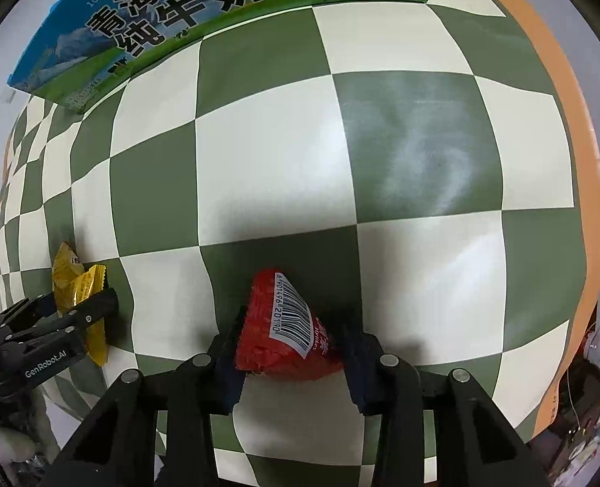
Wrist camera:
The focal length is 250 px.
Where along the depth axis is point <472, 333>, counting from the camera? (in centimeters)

Looks like 8.4 centimeters.

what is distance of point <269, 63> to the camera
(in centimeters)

Roughly 9.6 centimeters.

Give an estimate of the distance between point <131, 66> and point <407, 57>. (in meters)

About 0.184 meters apart.

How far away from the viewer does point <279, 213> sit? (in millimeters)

101 millimeters, roughly.

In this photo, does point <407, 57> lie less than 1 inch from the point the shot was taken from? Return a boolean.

false

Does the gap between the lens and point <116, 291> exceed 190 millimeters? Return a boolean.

false

